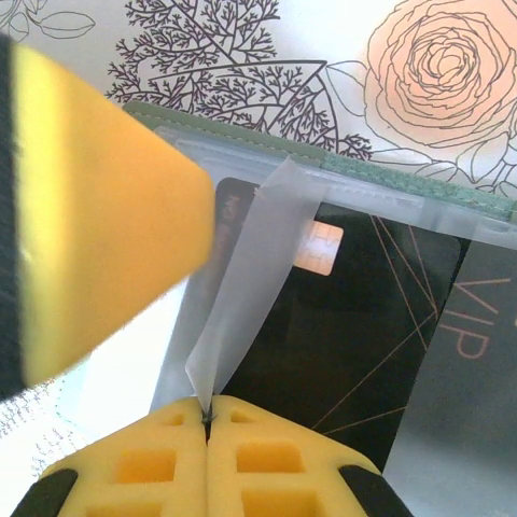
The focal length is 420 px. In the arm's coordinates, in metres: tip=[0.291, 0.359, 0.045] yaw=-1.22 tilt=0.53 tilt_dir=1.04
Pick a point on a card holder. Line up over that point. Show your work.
Card holder: pixel (392, 182)
Where the gripper would land: (233, 386)
Gap right in the picture ≈ 0.040 m
Gap up in the picture ≈ 0.054 m
Picture right, in the arm's axes = (cos(yaw), sin(yaw)) = (cos(-1.22), sin(-1.22)) = (0.344, -0.939)
Picture up, in the arm's axes = (-sin(yaw), cos(yaw)) = (0.939, 0.344)
Move = gap right × picture right + gap up × picture up = 0.040 × (0.344, -0.939) + 0.054 × (0.939, 0.344) = (0.064, -0.019) m
Goal = tip + move = (0.291, 0.359) + (0.064, -0.019) = (0.355, 0.340) m
Length of the move = √(0.064² + (-0.019)²) = 0.067 m
Lined up before the move (within 0.02 m)? 0.067 ≥ 0.02, so no
